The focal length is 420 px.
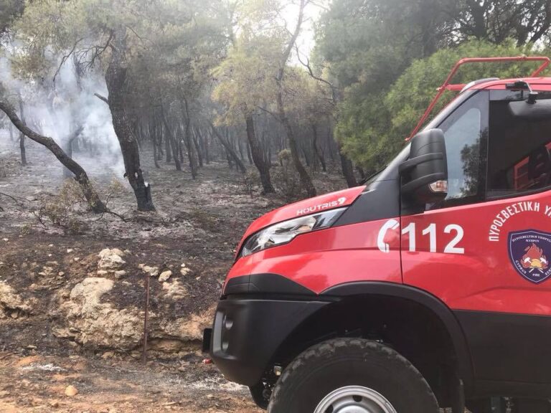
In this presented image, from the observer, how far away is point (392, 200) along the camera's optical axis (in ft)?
7.30

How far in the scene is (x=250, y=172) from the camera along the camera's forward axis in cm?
2119

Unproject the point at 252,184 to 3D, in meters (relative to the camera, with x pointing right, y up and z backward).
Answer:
(-1.15, 1.08, -20.42)

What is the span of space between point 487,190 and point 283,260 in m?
1.16

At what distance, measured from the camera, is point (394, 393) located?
212 centimetres

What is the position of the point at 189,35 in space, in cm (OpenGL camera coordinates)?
(-317, 628, -1524)

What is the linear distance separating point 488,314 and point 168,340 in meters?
4.69

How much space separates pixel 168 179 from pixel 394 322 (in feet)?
68.9

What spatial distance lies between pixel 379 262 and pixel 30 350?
206 inches

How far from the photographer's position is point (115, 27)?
1127 cm

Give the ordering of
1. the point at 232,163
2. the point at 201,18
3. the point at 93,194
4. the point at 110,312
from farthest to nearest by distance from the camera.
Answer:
the point at 232,163 > the point at 201,18 > the point at 93,194 > the point at 110,312

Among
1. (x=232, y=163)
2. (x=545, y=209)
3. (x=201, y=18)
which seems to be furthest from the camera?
(x=232, y=163)

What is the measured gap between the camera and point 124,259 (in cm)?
710

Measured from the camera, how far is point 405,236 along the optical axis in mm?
2180

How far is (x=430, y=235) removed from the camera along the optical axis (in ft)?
7.12

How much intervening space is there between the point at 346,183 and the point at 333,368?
71.1ft

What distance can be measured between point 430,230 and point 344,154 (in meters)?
14.0

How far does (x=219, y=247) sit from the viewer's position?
9.78 metres

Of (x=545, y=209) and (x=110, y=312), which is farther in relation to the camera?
(x=110, y=312)

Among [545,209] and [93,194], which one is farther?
[93,194]

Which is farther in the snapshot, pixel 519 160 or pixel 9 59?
pixel 9 59

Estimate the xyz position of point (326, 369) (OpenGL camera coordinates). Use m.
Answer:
(0.27, -0.85, -2.16)

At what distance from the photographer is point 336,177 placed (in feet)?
93.1
